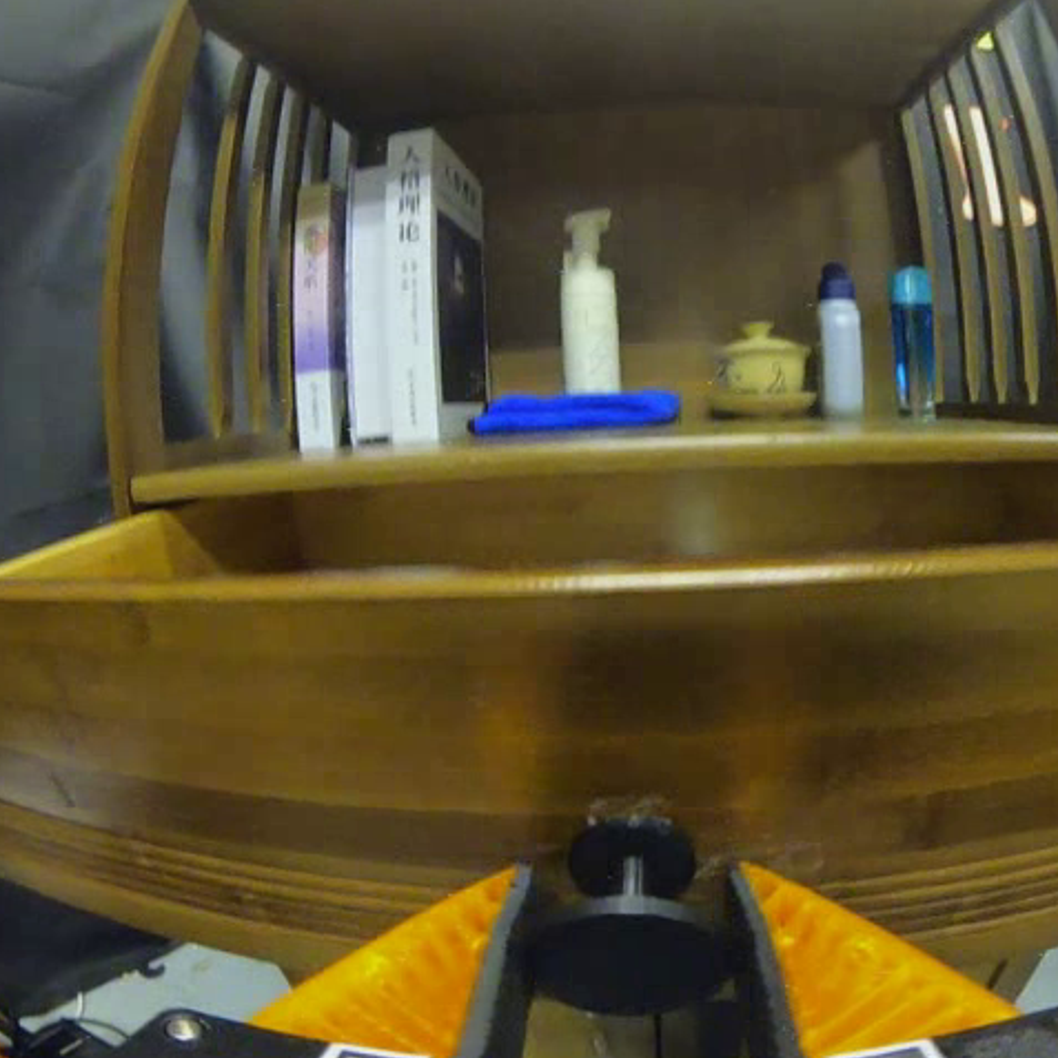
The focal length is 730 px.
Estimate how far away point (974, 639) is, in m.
0.136
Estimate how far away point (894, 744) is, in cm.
14.4
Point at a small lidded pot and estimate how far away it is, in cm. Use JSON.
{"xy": [759, 373], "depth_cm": 51.0}
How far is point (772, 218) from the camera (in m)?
0.587
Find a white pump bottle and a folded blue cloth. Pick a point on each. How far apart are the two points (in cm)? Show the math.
White pump bottle: at (588, 304), depth: about 51.2 cm
Folded blue cloth: at (575, 413), depth: about 48.5 cm
Offset in the image plane: about 10.6 cm
Depth offset = 51.2 - 48.5 = 2.7 cm
Total distance = sqrt(offset in the image plane^2 + depth offset^2) = sqrt(10.6^2 + 2.7^2) = 10.9 cm
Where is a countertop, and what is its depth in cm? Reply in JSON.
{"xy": [961, 444], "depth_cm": 29.1}
